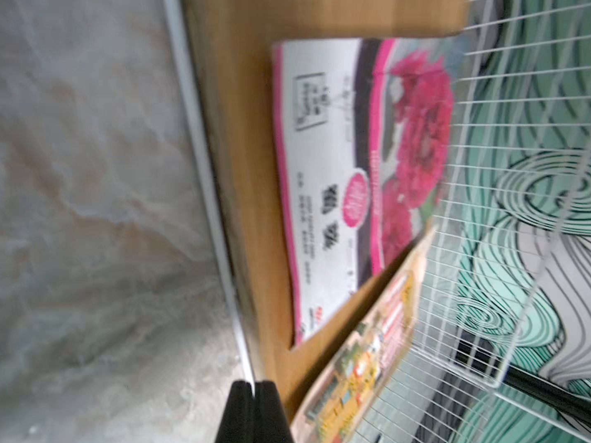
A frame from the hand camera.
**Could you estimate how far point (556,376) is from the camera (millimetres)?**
599 mm

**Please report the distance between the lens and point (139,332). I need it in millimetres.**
82 mm

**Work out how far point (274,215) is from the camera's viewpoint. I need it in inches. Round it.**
4 in

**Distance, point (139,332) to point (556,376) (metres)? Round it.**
0.79 m

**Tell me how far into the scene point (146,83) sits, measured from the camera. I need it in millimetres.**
70 mm

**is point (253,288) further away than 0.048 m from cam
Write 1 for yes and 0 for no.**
1

